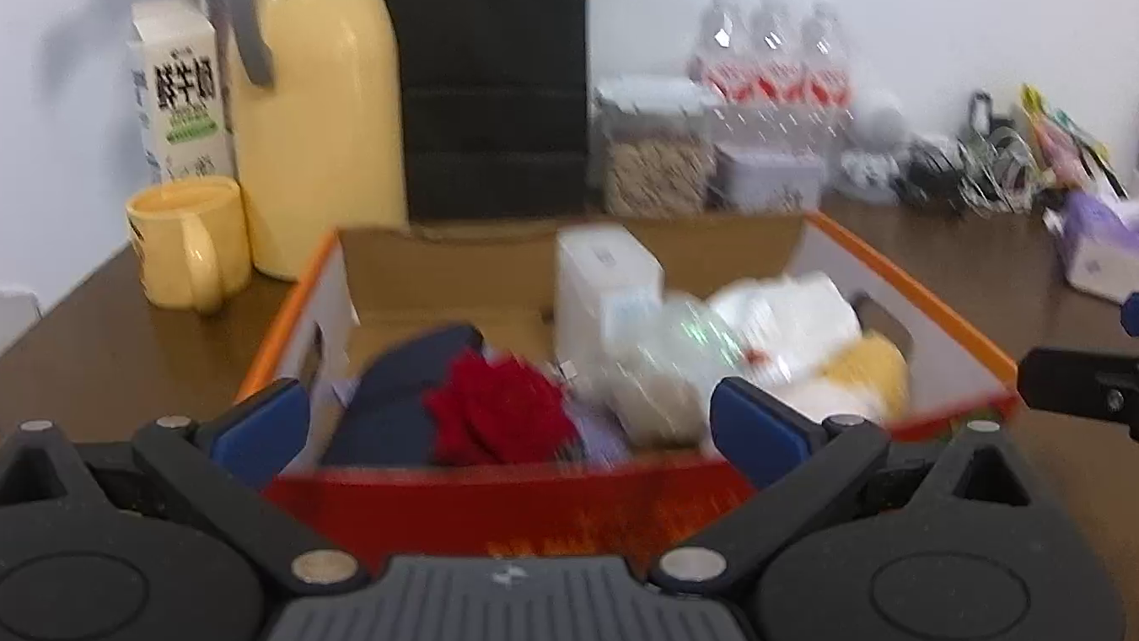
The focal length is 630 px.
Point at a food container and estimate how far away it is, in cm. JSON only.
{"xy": [652, 119], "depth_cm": 57.6}
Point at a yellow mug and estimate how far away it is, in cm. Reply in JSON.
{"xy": [189, 233], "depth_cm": 40.2}
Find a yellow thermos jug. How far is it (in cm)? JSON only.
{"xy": [311, 61], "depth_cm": 43.7}
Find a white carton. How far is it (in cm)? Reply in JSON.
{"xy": [175, 58], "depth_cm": 50.5}
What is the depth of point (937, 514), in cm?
6.1
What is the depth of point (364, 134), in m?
0.480
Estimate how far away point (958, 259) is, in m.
0.507
